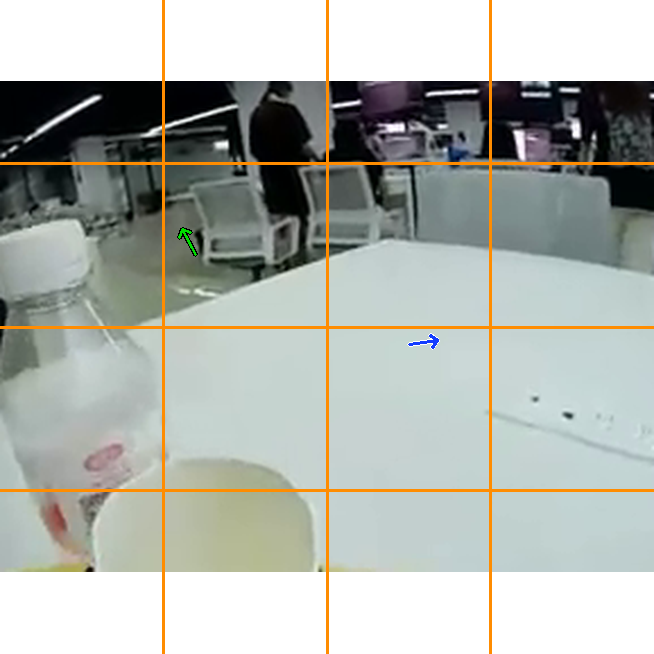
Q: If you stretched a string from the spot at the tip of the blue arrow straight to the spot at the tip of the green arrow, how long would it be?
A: 435.1 centimeters.
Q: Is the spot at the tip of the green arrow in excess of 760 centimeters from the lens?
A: No.
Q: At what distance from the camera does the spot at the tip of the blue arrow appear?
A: 49.1 centimeters.
